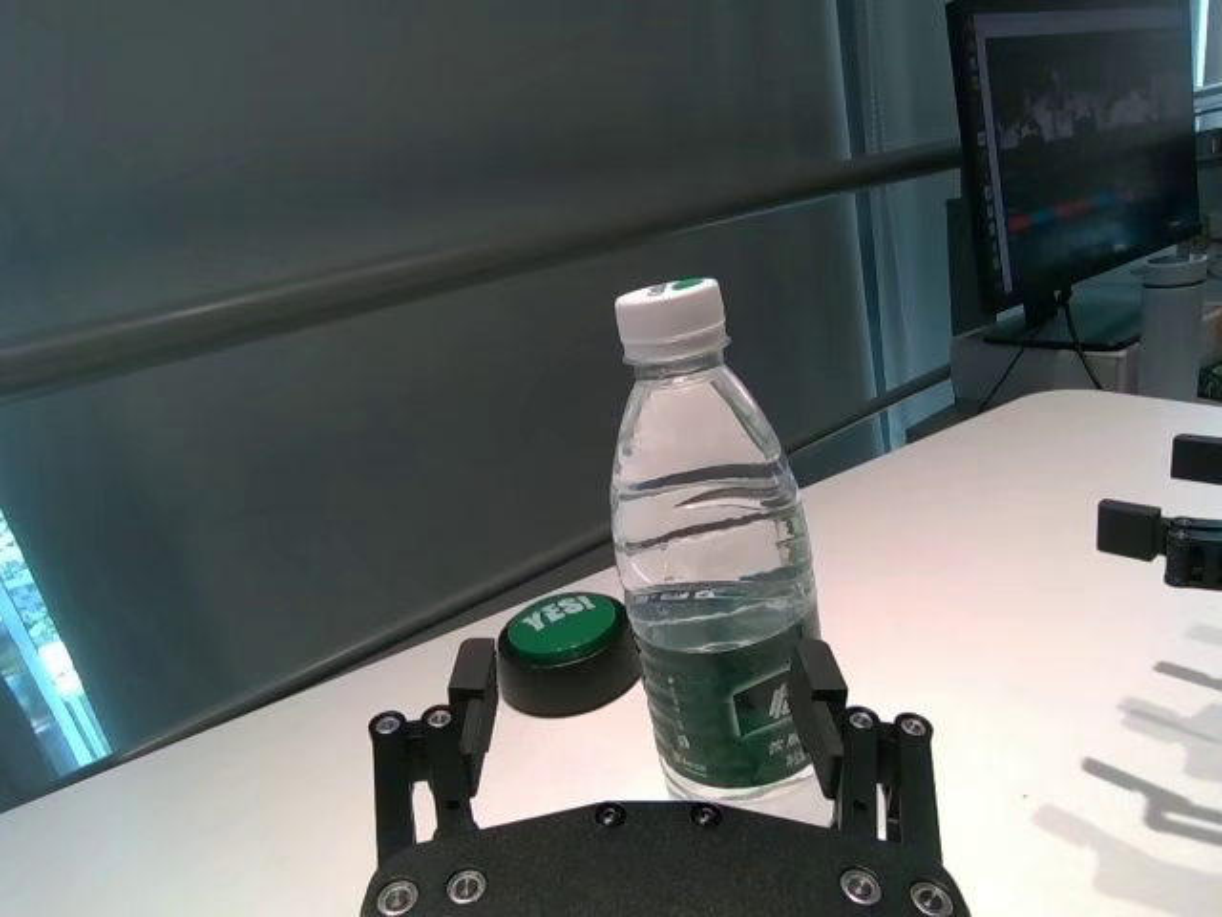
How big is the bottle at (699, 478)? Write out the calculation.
Physical size ≈ 17.0 cm
Edges: (667, 283), (753, 797)
Size in the image = √((753 − 667)² + (797 − 283)²) = 521 px
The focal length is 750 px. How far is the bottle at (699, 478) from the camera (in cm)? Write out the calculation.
Depth = focal length × physical size ÷ size in the image = 750 × 17.0 ÷ 521 = 24.5 cm
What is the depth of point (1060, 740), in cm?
32.0
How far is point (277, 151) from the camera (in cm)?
83.5
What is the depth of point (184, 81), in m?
0.777
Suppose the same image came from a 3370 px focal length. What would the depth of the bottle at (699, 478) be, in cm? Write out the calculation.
Depth = focal length × physical size ÷ size in the image = 3370 × 17.0 ÷ 521 = 110.0 cm
